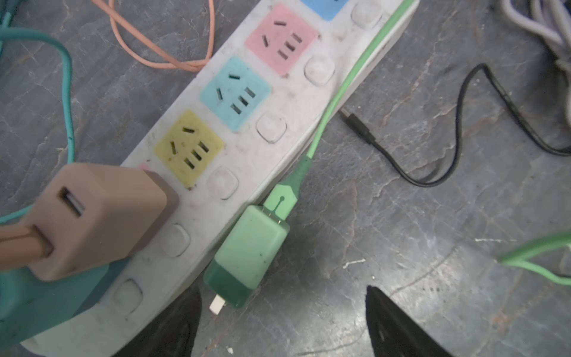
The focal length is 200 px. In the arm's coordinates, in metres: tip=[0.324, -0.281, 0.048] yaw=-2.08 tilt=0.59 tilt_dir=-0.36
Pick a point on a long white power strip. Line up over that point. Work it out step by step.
Long white power strip: at (264, 129)
Spot straight below the gripper: (290, 266)
Gap right in the image ≈ -0.011 m
Gap up in the image ≈ 0.080 m
Image right, in the arm's axes = (cos(yaw), sin(yaw)) = (cos(-2.08), sin(-2.08)) = (-0.487, -0.873)
Image up, in the arm's axes = (-sin(yaw), cos(yaw)) = (0.873, -0.487)
Move = gap right · image right + gap up · image up = -0.011 · (-0.487, -0.873) + 0.080 · (0.873, -0.487) = (0.075, -0.029) m
Target = tip + move = (0.324, -0.281) + (0.075, -0.029) = (0.399, -0.310) m
Distance to move = √(0.075² + (-0.029)²) = 0.080 m
Already lined up (within 0.02 m)? 0.080 ≥ 0.02, so no
